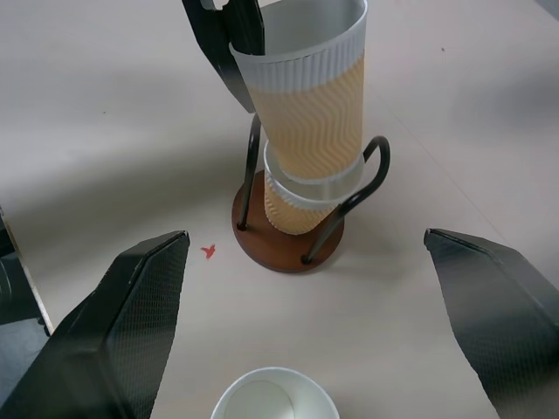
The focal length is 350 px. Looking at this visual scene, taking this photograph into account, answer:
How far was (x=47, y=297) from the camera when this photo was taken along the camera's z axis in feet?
0.87

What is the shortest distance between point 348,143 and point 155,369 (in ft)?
0.51

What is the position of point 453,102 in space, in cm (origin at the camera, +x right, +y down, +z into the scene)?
(22.3, -13.4, 42.9)

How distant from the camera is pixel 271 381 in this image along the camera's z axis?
232 mm

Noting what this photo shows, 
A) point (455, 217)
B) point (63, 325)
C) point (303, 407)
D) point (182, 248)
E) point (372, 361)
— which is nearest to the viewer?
point (63, 325)

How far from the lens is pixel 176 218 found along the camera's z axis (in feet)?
1.01

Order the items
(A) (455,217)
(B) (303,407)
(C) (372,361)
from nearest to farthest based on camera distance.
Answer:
(B) (303,407) → (C) (372,361) → (A) (455,217)

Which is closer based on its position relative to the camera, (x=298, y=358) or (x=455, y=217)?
(x=298, y=358)

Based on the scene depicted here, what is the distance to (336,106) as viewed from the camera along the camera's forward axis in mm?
166

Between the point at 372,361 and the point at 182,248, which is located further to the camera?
the point at 372,361

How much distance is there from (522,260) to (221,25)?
0.499 feet

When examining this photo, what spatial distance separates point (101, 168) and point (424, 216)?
31.8cm

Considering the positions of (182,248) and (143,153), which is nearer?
(182,248)

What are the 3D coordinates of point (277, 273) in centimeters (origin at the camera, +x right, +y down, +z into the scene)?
(0.1, 5.6, 30.3)

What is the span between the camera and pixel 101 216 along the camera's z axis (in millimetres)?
298

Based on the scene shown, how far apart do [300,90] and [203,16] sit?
2.28 inches

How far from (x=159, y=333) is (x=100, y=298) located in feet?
0.06

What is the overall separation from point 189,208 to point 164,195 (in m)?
0.03

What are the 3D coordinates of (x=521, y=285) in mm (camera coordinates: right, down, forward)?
(48, 15, 66)

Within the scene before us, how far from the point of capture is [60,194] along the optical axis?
29.9cm

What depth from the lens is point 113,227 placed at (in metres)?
0.30

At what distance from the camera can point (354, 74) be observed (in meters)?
0.16

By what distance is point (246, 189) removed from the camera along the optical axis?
253mm
